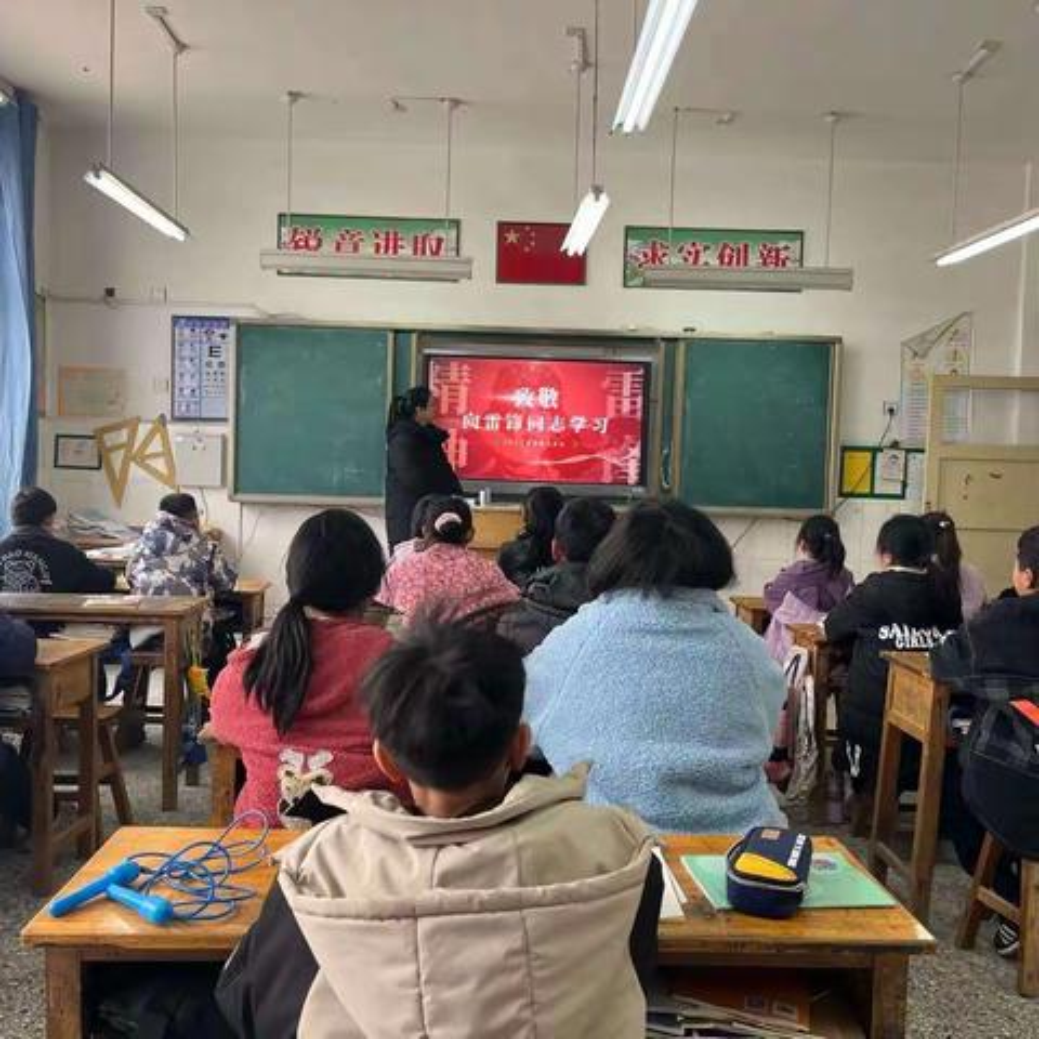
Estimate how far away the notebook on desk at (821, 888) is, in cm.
139.8
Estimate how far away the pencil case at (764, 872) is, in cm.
131.0
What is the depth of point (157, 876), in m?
1.361
